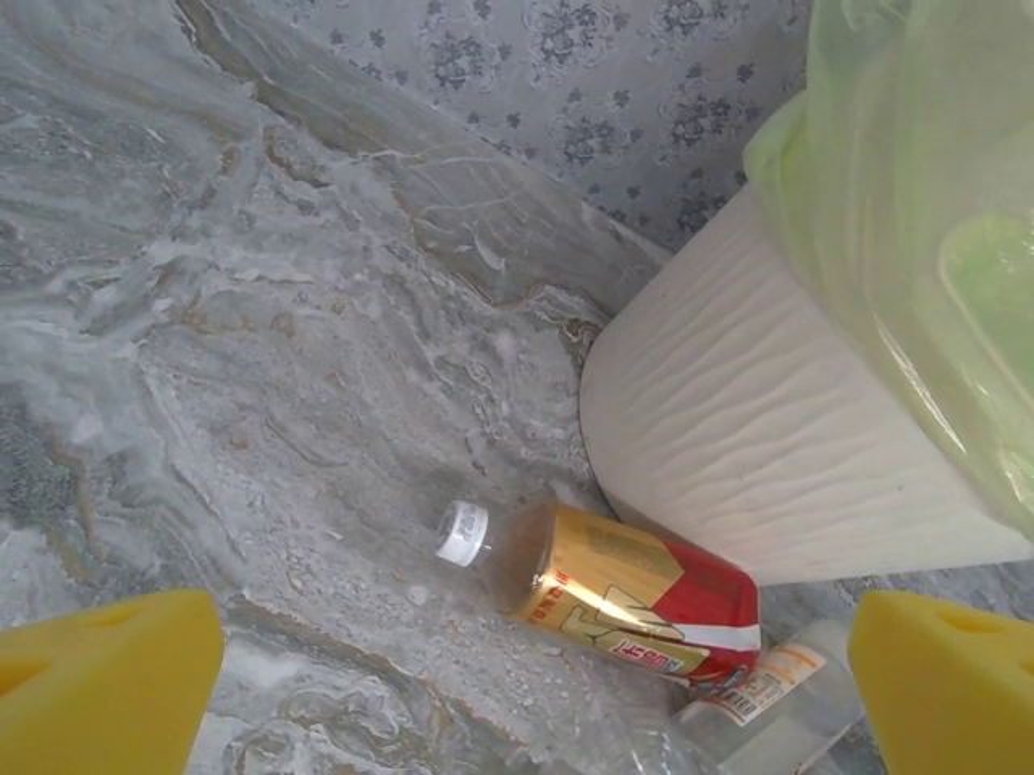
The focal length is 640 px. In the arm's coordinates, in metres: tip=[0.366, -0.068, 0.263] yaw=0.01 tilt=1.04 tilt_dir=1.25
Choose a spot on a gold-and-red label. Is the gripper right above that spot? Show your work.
Gold-and-red label: at (622, 590)
Spot straight below the gripper: (274, 700)
Offset right in the image ≈ 0.147 m
Offset up in the image ≈ 0.051 m
Image right, in the arm's axes = (cos(yaw), sin(yaw)) = (cos(0.01), sin(0.01)) = (1.000, 0.010)
Image up, in the arm's axes = (-sin(yaw), cos(yaw)) = (-0.010, 1.000)
Move = offset right · image right + offset up · image up = 0.147 · (1.000, 0.010) + 0.051 · (-0.010, 1.000) = (0.146, 0.052) m
Goal = tip + move = (0.366, -0.068) + (0.146, 0.052) = (0.512, -0.016) m
Length of the move = √(0.146² + 0.052²) = 0.155 m
Lined up (within 0.02 m)? 0.155 ≥ 0.02, so no
